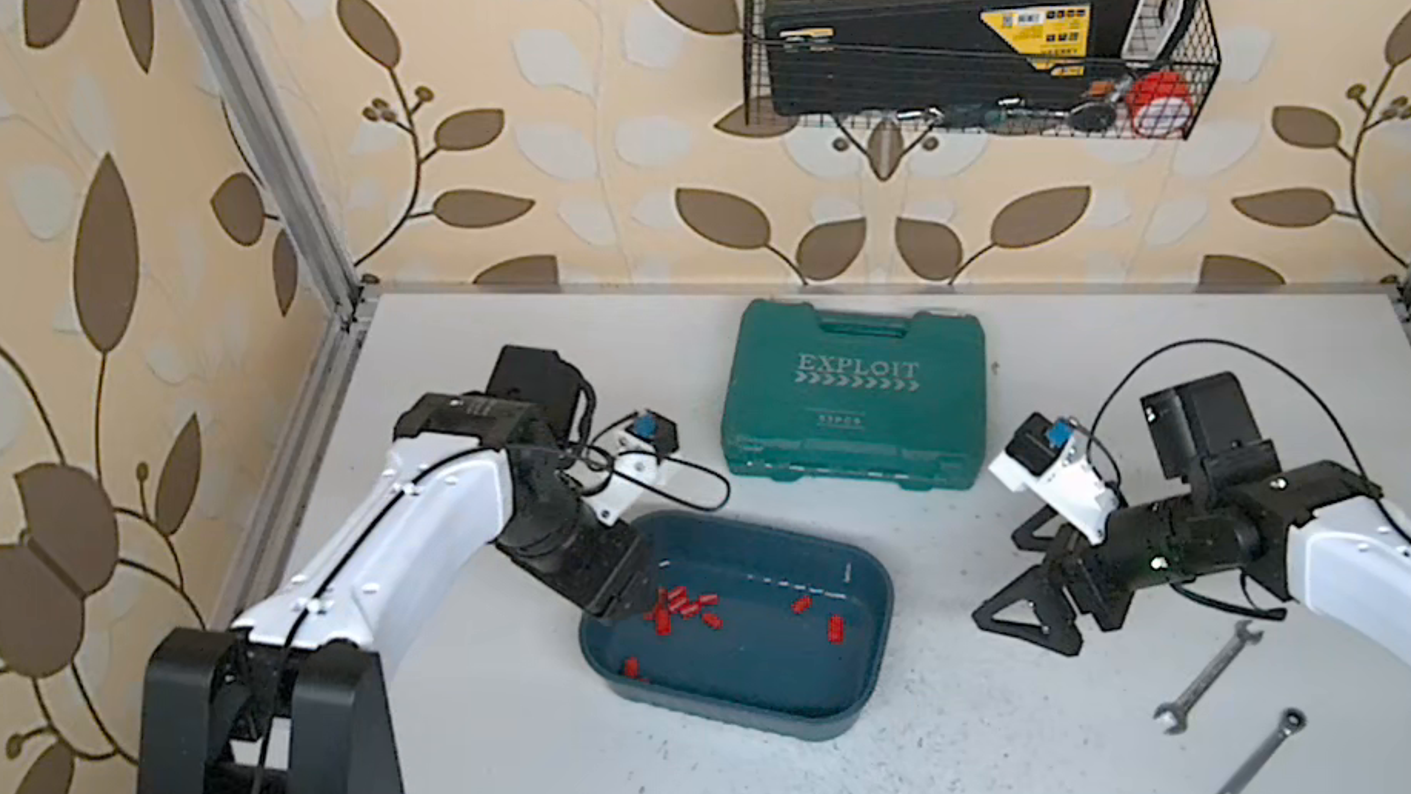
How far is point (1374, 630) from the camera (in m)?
0.591
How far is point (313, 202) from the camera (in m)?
1.170
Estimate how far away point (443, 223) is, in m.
1.212
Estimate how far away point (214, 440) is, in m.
1.016
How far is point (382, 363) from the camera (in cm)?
120.8
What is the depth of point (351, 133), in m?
1.118
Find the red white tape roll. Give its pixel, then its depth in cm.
(1160, 99), 88.0 cm
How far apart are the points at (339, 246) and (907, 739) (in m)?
0.800
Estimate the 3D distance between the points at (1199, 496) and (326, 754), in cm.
51.1
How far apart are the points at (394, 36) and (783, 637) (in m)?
0.647
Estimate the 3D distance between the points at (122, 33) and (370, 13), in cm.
19.8
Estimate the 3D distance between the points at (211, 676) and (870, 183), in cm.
82.7
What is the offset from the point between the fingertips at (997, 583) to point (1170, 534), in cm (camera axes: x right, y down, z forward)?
9.6, -5.0, -11.0
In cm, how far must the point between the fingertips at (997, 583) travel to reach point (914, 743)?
15.9
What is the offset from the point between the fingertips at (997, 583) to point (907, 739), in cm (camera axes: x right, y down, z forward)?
-6.4, 13.4, 5.7
